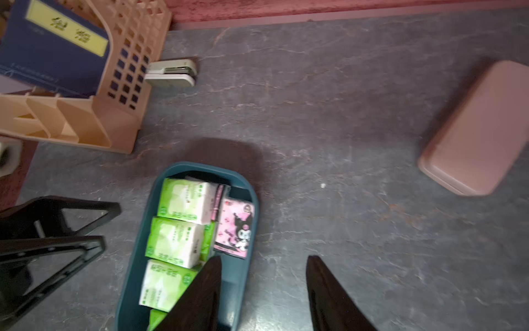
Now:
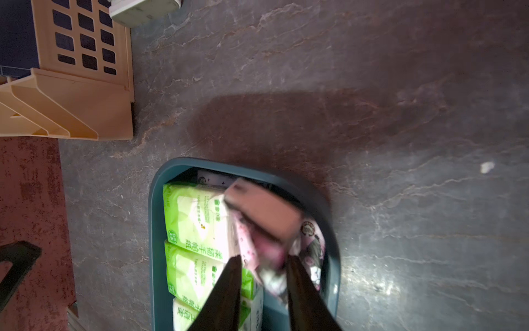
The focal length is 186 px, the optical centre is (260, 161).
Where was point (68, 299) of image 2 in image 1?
out of view
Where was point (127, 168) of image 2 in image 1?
[115, 175]
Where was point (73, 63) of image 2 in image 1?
[114, 97]
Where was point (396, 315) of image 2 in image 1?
[289, 267]
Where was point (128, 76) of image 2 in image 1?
[142, 113]
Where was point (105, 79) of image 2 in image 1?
[128, 111]
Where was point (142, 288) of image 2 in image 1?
[90, 288]
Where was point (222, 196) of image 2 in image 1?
[205, 183]
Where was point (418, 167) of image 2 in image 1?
[300, 184]
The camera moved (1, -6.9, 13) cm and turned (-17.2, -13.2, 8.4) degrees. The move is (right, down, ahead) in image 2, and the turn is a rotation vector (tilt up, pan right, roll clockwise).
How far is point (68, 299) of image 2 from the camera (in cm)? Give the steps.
Match in image 1: out of view, so can't triangulate
Depth ≈ 49.5 cm
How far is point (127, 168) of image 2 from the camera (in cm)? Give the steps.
Match in image 1: (115, 175)
Lens distortion: small
Corrected for the turn = (115, 175) rotated by (17.2, 13.2, -8.4) degrees = (173, 136)
Disparity in x = 173 - 127 = 46 px
Pixels from centre = 173 - 260 = -87 px
Depth = (focal length * move right - pixels from centre * move ahead) / disparity = (186 * 1 - (-87) * 13) / 46 = (186 - (-1131)) / 46 = 1317 / 46 = 28.6 cm
